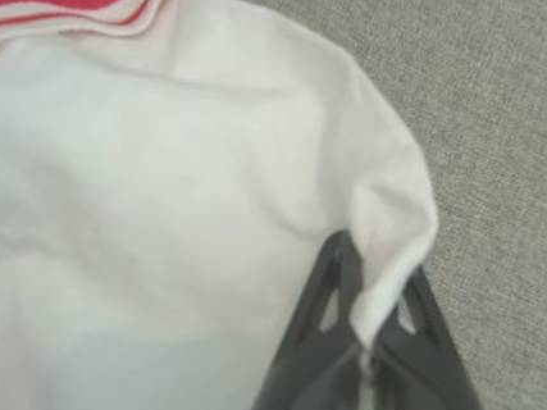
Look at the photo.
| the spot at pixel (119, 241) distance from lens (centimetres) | 13 |
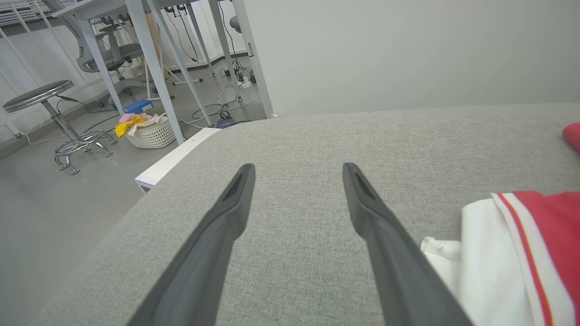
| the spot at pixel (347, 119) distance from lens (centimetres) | 35 |
